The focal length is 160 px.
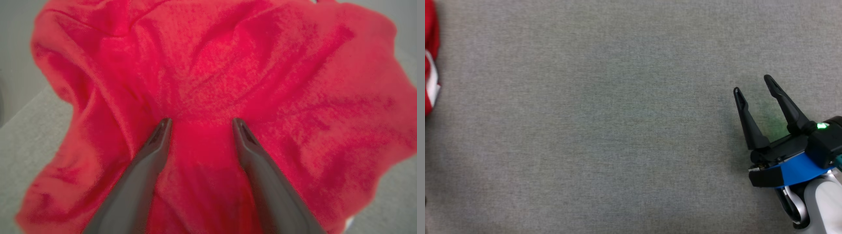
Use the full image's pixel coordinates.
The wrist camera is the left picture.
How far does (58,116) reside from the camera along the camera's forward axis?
0.12m

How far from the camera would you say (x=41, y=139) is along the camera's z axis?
112 mm

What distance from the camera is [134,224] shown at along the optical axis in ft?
0.18

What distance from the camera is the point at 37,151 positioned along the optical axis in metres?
0.11

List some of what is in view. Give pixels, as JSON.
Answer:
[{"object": "grey cushion", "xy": [19, 136]}, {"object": "garment", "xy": [293, 81]}]

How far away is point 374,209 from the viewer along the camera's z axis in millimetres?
91
